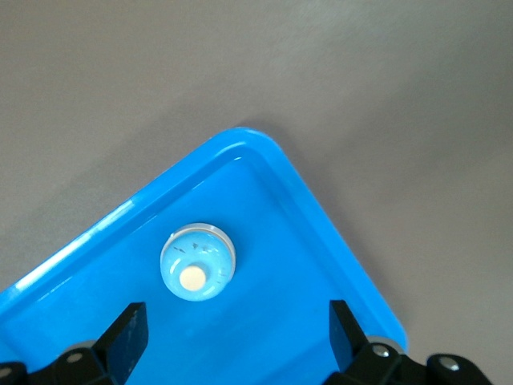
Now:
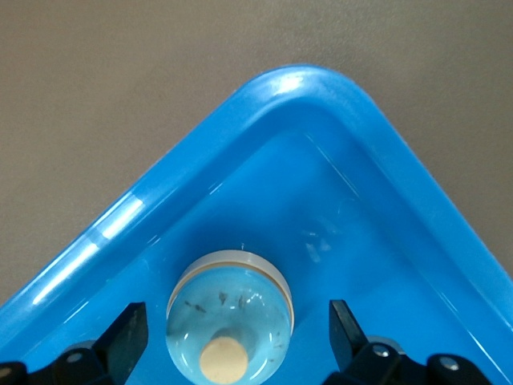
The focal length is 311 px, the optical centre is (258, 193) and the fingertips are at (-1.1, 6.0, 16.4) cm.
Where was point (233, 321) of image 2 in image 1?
[199, 259]
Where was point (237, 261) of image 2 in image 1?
[204, 228]
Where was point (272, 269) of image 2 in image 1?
[223, 235]
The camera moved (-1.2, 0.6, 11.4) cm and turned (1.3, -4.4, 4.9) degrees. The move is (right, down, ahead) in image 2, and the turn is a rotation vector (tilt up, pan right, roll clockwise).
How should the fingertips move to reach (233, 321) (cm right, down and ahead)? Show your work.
Same point in image 1: (199, 259)
Lens distortion: small
Corrected for the turn = (199, 259) rotated by (-1.3, 4.4, -4.9) degrees = (229, 269)
Shift in y = 269 - 321 = -52 px
Pixels from centre = 269 - 193 = 76 px
Depth = (focal length × move down - pixels from centre × move ahead) / shift = (311 × 0.6 - 76 × 11.4) / (-52) = (186.6 - 866.4) / (-52) = -679.8 / (-52) = 13.1 cm
Right of the camera = (x - centre x) × depth / focal length = (233 - 258) × 13.1 / 311 = -1.1 cm
Down from the camera = (y - centre y) × depth / focal length = (321 - 193) × 13.1 / 311 = 5.4 cm
From the fingertips = (right, down, depth) - fingertips = (-1.1, 5.4, 13.1) - (-1.1, 6.0, 16.4) = (0.0, -0.6, -3.3) cm
Between the fingers? maybe
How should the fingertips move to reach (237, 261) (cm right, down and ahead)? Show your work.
Same point in image 1: (204, 228)
Lens distortion: small
Corrected for the turn = (204, 228) rotated by (-1.3, 4.4, -4.9) degrees = (232, 238)
Shift in y = 238 - 261 = -23 px
Pixels from centre = 238 - 193 = 45 px
Depth = (focal length × move down - pixels from centre × move ahead) / shift = (311 × 0.6 - 45 × 11.4) / (-23) = (186.6 - 513) / (-23) = -326.4 / (-23) = 14.2 cm
Right of the camera = (x - centre x) × depth / focal length = (237 - 258) × 14.2 / 311 = -1.0 cm
Down from the camera = (y - centre y) × depth / focal length = (261 - 193) × 14.2 / 311 = 3.1 cm
From the fingertips = (right, down, depth) - fingertips = (-1.0, 3.1, 14.2) - (-1.1, 6.0, 16.4) = (0.1, -2.9, -2.2) cm
Between the fingers? no
